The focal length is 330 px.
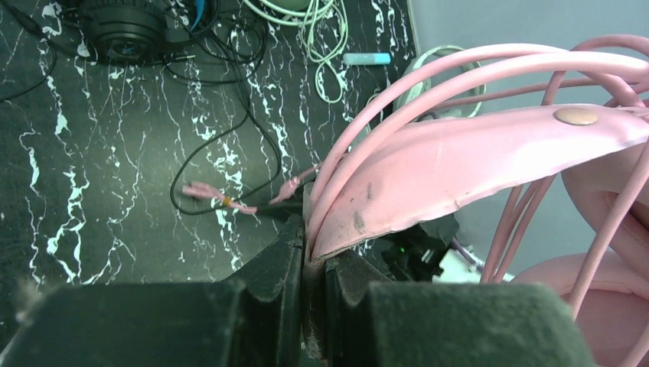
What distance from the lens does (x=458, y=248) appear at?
0.446 metres

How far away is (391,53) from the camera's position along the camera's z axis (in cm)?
76.2

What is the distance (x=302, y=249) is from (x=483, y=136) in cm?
6.8

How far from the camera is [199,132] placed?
1.746ft

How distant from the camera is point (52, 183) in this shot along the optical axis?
1.415 feet

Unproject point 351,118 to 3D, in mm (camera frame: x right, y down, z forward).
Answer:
(69, -142, 686)

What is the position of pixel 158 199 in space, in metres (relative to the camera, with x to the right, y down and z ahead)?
(-0.239, 0.020, 0.492)

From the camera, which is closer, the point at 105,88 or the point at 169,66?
the point at 105,88

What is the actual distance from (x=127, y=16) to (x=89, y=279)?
34.6 cm

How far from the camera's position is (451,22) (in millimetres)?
770

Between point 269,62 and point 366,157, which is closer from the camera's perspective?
point 366,157

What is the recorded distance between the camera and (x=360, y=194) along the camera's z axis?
105mm

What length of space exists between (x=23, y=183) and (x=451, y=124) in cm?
52.1

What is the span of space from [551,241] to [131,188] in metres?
0.768

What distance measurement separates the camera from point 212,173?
0.536 meters

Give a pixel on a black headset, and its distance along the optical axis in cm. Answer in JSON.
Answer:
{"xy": [126, 30], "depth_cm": 41.2}

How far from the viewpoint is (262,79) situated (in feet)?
1.955

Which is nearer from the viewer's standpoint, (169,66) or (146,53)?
(146,53)
